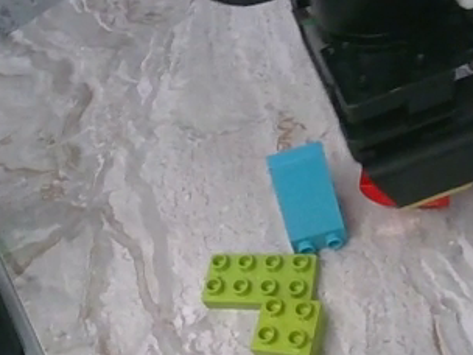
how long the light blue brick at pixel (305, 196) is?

0.059 m.

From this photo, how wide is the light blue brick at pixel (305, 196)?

0.032 m.

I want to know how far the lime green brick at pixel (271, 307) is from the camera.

0.321 m.

